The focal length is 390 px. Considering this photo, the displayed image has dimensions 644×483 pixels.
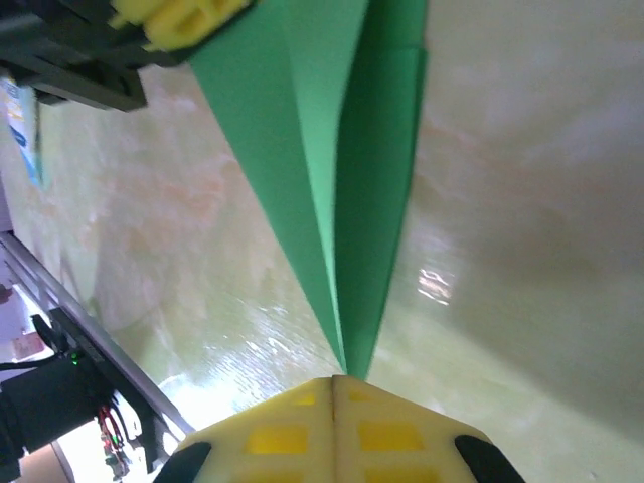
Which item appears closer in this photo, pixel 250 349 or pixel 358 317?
pixel 358 317

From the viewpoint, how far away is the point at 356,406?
7.5cm

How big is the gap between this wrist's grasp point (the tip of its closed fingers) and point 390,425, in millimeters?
24

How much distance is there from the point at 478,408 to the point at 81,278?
1.101 feet

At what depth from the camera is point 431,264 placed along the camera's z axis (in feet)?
0.353

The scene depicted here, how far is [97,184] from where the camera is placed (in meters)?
0.255

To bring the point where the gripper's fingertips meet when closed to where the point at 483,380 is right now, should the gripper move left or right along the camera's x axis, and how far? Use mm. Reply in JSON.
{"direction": "right", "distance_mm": 41}

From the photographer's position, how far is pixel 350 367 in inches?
4.91

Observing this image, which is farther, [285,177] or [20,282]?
[20,282]

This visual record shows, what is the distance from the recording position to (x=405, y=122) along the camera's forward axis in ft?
0.330

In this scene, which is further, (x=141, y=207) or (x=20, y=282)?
(x=20, y=282)

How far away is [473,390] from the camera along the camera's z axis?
4.26 inches

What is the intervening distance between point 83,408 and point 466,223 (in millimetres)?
357

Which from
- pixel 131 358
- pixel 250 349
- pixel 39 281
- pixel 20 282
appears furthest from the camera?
pixel 20 282

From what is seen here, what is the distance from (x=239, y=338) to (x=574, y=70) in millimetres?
160

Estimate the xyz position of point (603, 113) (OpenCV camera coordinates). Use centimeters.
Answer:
(5.4, -2.5, 7.5)

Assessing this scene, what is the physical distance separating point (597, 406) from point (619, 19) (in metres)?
0.080

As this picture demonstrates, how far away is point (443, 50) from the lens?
3.61 inches

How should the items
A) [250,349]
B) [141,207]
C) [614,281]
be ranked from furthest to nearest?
1. [141,207]
2. [250,349]
3. [614,281]

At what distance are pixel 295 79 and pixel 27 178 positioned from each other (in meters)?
0.373

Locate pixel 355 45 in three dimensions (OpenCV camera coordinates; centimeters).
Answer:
(0.8, -5.0, 10.0)

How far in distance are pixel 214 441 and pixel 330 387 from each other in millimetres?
27

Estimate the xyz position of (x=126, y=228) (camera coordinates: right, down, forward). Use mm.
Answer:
(-123, -8, 241)

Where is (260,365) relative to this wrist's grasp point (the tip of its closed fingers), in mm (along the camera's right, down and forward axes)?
(-31, 20, 84)

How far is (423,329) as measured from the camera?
115 millimetres

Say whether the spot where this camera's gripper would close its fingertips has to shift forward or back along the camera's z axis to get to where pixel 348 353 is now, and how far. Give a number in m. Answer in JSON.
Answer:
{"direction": "forward", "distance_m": 0.031}

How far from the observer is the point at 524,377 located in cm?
9.8
